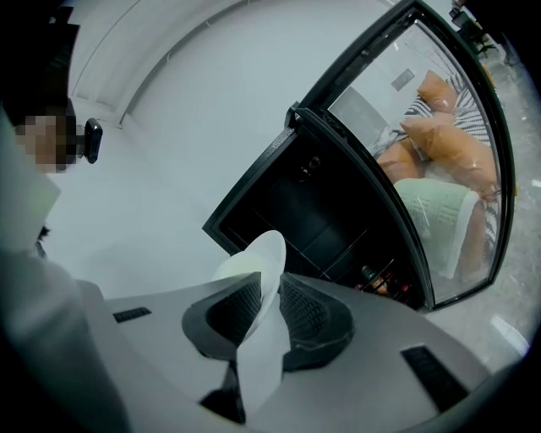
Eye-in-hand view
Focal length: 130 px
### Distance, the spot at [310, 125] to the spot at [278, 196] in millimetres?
Around 379 mm.

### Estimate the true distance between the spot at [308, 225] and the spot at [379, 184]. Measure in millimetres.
Around 394 mm.

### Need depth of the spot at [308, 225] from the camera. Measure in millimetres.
Around 591 mm.

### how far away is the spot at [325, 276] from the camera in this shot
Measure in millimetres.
Around 624 mm.

